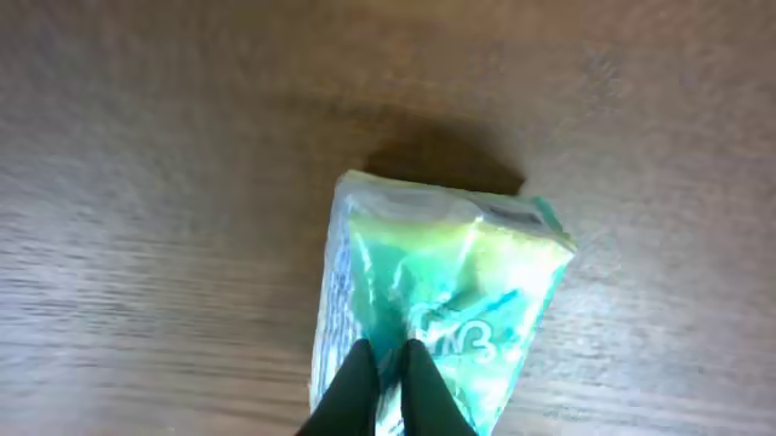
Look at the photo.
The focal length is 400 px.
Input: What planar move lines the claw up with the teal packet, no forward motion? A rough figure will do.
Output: Approximately 1cm to the right and 3cm up.
